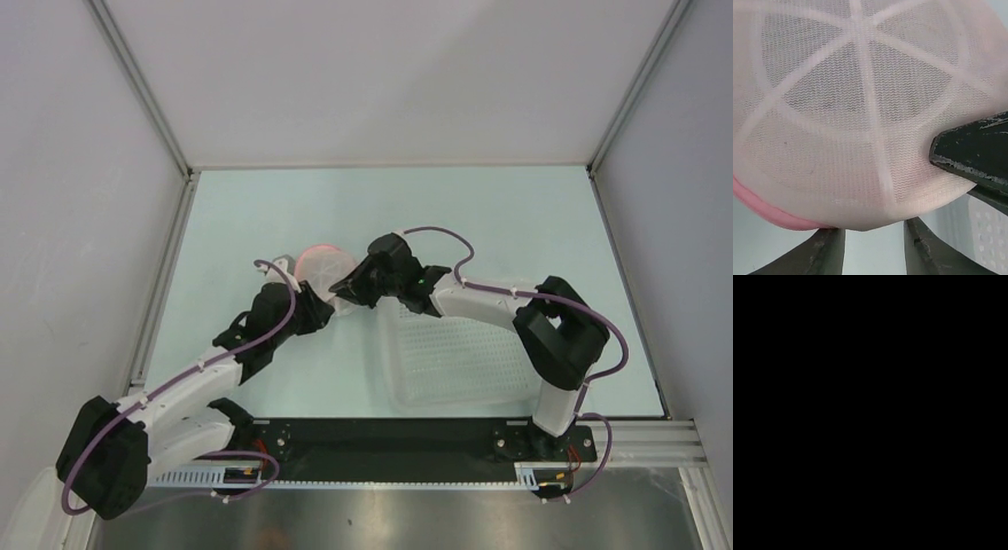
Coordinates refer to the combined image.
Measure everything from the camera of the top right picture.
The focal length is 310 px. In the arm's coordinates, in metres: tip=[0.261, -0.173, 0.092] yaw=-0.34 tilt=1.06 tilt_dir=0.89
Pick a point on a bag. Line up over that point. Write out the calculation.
Bag: pixel (851, 109)
Spot straight below the gripper: (817, 218)
Offset right in the image: about -0.030 m (measured parallel to the ground, though from here the point appears right of the landing spot)
Offset up in the image: about 0.038 m
Image right, in the arm's axes = (cos(yaw), sin(yaw)) = (cos(-0.34), sin(-0.34)) = (0.943, -0.333)
Image up, in the arm's axes = (-sin(yaw), cos(yaw)) = (0.333, 0.943)
Move = offset right * image right + offset up * image up = -0.030 * (0.943, -0.333) + 0.038 * (0.333, 0.943) = (-0.016, 0.046) m
New position = tip + move = (0.261, -0.173) + (-0.016, 0.046) = (0.245, -0.127) m
Length of the move = sqrt((-0.016)^2 + 0.046^2) = 0.049 m
Lined up to begin with (within 0.02 m)? 0.049 >= 0.02, so no
